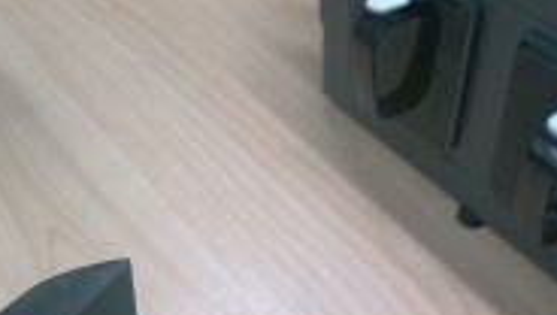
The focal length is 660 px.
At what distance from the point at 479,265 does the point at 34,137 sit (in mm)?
258

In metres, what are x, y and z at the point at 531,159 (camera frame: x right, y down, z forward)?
(0.094, 0.000, 0.237)

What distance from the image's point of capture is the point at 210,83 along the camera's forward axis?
0.439 m

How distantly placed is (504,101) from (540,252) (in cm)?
7.7

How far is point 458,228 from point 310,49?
18.8 centimetres

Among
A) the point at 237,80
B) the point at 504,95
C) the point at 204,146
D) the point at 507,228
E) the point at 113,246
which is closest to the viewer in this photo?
the point at 504,95

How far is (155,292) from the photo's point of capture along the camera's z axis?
30.8 centimetres

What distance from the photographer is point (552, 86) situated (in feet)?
0.801

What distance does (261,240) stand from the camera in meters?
0.330

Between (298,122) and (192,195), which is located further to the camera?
(298,122)

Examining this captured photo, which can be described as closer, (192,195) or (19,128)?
(192,195)

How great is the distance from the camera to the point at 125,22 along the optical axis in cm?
50.0

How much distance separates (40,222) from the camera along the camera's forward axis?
34.7cm

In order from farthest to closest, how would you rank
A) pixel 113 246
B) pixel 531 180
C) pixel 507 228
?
pixel 113 246 > pixel 507 228 > pixel 531 180

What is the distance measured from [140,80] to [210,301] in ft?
0.616

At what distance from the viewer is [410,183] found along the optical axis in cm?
35.8

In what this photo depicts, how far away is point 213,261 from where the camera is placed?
321mm

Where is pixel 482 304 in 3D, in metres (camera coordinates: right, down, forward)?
(0.095, 0.068, 0.292)

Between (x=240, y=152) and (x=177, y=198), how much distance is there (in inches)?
1.90

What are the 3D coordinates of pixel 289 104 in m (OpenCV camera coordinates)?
(0.008, -0.032, 0.419)

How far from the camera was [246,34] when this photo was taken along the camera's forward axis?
484 millimetres

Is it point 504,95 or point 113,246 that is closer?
point 504,95

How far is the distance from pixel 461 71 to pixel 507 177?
52 millimetres
